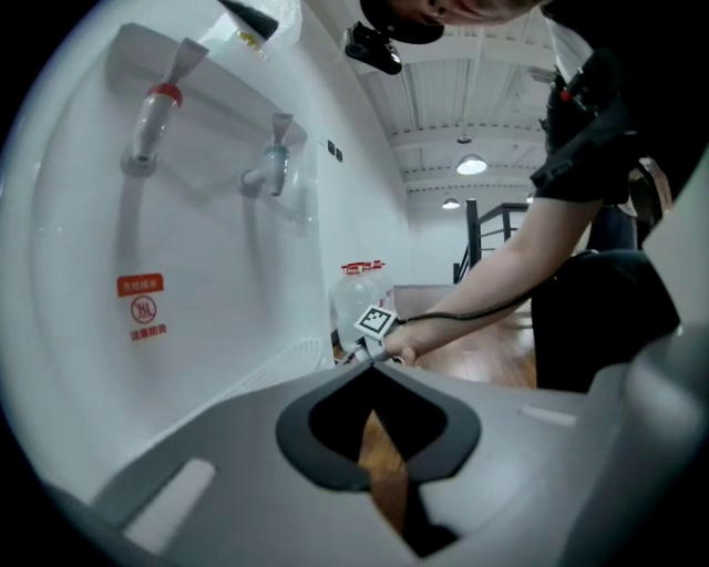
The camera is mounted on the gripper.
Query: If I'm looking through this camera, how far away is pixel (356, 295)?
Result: 84.6 centimetres
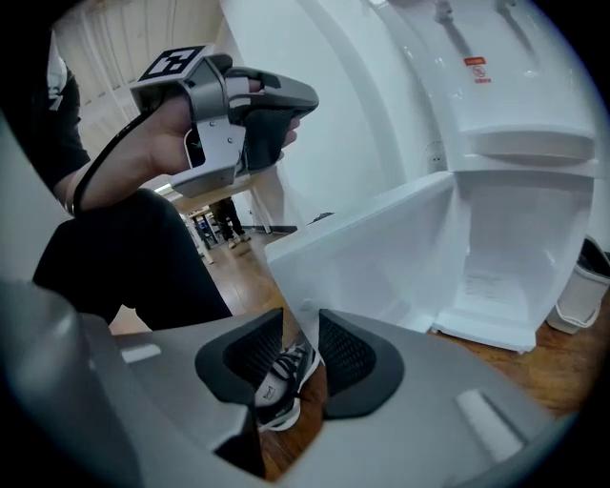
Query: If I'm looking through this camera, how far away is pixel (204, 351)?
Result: 4.5 centimetres
